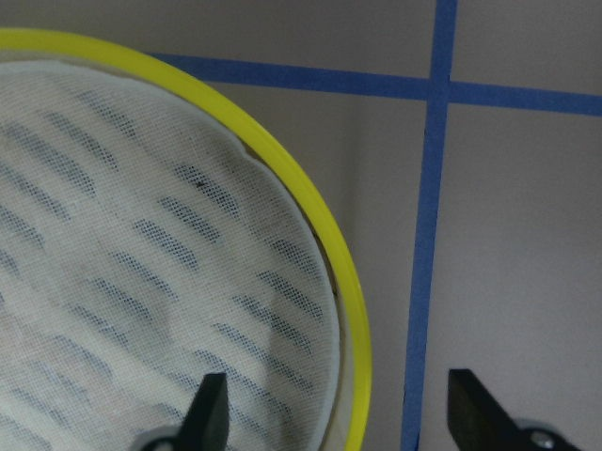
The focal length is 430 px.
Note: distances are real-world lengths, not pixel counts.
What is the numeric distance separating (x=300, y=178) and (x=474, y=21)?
0.398ft

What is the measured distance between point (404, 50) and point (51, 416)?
0.727 ft

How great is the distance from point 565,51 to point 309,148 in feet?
0.427

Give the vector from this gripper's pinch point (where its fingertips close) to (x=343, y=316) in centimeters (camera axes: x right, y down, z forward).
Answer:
(0.4, -2.2, 1.7)

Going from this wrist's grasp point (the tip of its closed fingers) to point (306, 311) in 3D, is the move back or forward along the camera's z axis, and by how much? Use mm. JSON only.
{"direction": "forward", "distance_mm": 26}

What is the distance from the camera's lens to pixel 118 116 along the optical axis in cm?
17.0

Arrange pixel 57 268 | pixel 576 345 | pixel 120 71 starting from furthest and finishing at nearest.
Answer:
pixel 576 345 → pixel 57 268 → pixel 120 71

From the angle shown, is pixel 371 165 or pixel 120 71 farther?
pixel 371 165

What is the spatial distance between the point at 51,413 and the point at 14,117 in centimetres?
12.2

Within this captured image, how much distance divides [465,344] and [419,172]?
0.089 metres

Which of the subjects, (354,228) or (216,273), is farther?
(354,228)

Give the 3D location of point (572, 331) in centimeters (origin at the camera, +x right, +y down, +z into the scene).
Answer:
(13.6, 5.6, 22.1)

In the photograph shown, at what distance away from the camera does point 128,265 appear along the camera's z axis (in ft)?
0.591

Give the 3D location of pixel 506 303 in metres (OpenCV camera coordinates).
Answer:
(0.099, 0.041, 0.216)

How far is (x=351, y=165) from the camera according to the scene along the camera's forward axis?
20.1cm

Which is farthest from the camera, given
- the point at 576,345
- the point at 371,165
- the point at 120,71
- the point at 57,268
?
the point at 576,345

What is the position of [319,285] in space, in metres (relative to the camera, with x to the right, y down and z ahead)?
(0.005, 0.026, 0.183)

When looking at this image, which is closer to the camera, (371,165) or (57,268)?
(57,268)

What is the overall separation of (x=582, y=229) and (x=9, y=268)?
260 millimetres

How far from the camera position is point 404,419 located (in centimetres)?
21.8

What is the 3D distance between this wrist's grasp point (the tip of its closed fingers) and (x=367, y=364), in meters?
0.014

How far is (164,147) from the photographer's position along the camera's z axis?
6.85 inches

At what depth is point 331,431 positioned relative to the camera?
18.6cm

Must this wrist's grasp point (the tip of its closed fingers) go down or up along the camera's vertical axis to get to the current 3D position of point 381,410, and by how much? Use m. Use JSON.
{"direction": "down", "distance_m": 0.033}

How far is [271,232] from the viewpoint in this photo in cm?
18.1

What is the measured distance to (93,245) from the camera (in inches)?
6.96

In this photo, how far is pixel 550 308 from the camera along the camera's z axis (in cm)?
21.9
